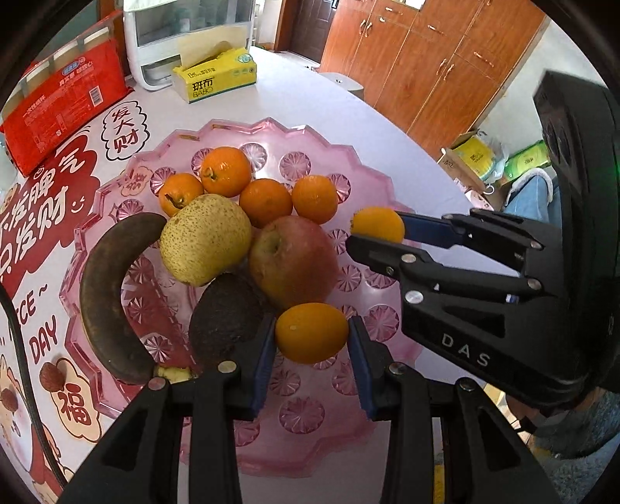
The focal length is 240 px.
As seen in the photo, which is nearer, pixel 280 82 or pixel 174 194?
pixel 174 194

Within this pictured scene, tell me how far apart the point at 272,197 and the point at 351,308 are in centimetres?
10.6

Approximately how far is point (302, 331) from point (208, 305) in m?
0.071

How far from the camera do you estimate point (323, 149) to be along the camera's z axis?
7.83 inches

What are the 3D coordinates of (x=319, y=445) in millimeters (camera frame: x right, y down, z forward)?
(6, 103, 106)

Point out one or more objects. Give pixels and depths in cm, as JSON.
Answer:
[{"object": "blackened banana", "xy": [105, 299], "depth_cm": 10.8}, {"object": "red apple", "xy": [293, 265], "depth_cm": 15.3}, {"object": "dark avocado", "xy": [224, 320], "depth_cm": 13.5}, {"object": "speckled pear", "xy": [206, 238], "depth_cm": 14.4}, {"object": "pink scalloped plate", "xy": [216, 130], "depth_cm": 18.4}]

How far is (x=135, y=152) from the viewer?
23.6cm

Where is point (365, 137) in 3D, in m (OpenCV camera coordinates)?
(0.087, -0.191, 0.322)

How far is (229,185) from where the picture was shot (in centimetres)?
17.3

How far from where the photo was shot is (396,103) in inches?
54.17

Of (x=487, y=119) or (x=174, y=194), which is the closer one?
(x=174, y=194)

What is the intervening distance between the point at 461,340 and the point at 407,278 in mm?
38

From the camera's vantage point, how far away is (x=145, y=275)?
0.541ft

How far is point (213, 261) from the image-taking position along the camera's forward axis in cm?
15.0

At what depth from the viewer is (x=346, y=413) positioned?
122 mm

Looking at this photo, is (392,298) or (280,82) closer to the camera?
(392,298)

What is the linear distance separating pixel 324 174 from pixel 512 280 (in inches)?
6.92

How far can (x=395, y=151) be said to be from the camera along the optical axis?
0.324 m
